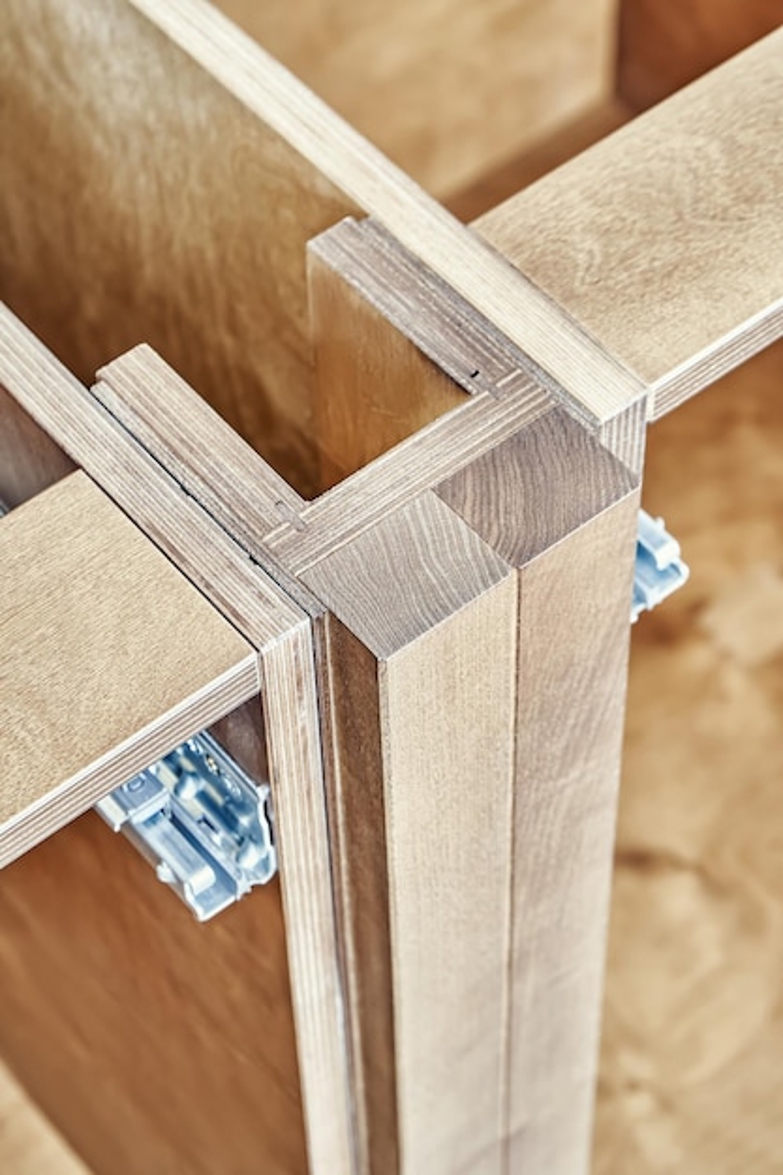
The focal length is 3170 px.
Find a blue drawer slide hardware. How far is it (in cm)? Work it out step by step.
Pixel: (198, 824)
Opposite edges: (149, 768), (252, 886)
Apparent size = √((252 - 149)² + (886 - 768)²) = 157 px
Physical size ≈ 5.0 cm
Distance = focal length · physical size / apparent size = 3170 · 5.0 / 157 = 101.0 cm
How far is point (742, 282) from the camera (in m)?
0.967
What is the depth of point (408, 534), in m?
0.915
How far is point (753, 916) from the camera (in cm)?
131.4
